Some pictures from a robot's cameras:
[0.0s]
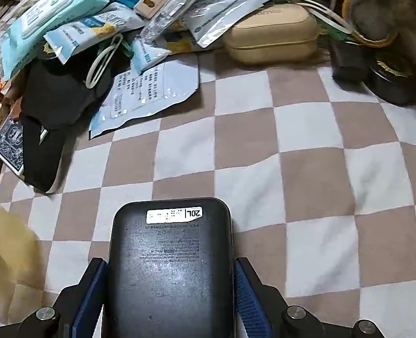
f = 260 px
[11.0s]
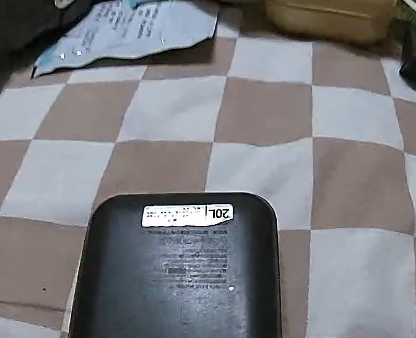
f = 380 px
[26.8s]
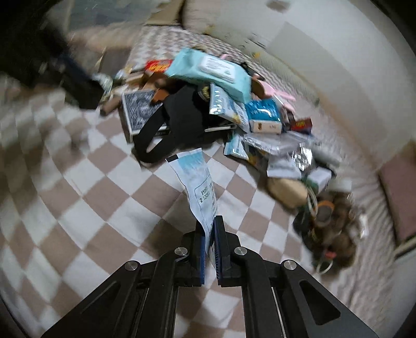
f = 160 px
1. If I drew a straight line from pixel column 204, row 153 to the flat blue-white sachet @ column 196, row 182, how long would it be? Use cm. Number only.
13.4
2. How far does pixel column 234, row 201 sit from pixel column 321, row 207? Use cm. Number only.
15.2
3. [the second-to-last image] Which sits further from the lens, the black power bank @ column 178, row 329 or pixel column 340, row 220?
pixel column 340, row 220
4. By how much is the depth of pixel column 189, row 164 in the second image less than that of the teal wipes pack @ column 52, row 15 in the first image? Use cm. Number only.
5.6
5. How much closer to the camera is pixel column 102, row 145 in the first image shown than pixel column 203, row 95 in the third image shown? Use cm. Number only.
2.8
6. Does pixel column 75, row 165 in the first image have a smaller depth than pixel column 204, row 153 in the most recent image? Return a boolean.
true
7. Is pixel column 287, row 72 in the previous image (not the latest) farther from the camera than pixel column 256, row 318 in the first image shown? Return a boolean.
true
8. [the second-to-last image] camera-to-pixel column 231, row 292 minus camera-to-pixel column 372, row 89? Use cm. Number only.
-7.6
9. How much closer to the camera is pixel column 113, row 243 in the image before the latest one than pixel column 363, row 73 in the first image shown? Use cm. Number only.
4.1
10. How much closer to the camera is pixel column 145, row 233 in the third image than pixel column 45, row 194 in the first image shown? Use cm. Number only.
4.2
